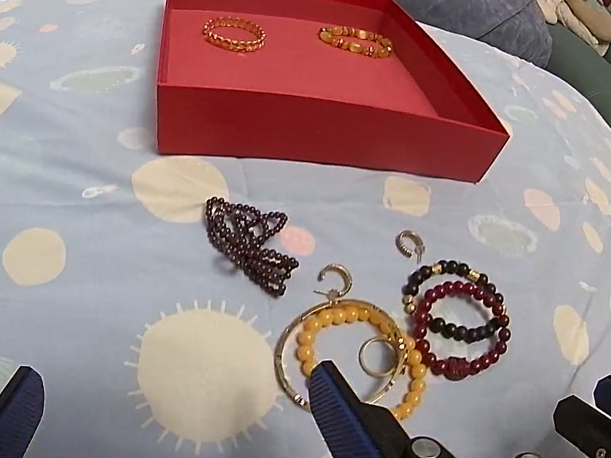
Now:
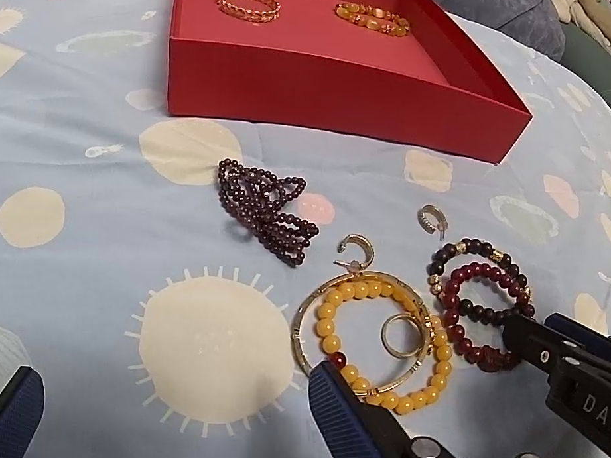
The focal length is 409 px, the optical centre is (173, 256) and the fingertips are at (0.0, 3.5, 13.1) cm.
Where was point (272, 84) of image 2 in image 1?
[255, 123]
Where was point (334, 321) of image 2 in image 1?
[314, 346]
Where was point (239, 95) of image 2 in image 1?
[225, 133]
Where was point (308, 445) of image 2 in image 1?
out of view
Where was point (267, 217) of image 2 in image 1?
[251, 252]
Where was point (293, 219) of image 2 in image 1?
[275, 254]
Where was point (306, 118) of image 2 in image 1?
[289, 151]
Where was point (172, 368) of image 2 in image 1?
[167, 393]
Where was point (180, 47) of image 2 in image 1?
[168, 91]
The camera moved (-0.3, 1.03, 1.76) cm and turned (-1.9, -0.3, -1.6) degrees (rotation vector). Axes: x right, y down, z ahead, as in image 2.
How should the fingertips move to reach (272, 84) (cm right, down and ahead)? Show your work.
In image 1: (255, 123)
Lens distortion: too large to triangulate
Estimated depth ~ 19.9 cm
Right of the camera ~ 5.3 cm
Down from the camera ~ -9.1 cm
From the fingertips = (right, down, depth) - fingertips = (5.3, -9.1, 19.9) - (0.0, 3.5, 13.1) = (5.3, -12.6, 6.8) cm
Would the fingertips close on that exact spot? no
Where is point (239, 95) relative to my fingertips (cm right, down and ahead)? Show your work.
In image 1: (225, 133)
Lens distortion: too large to triangulate
Estimated depth ~ 20.6 cm
Right of the camera ~ 3.6 cm
Down from the camera ~ -8.7 cm
From the fingertips = (right, down, depth) - fingertips = (3.6, -8.7, 20.6) - (0.0, 3.5, 13.1) = (3.6, -12.2, 7.5) cm
Would the fingertips close on that exact spot? no
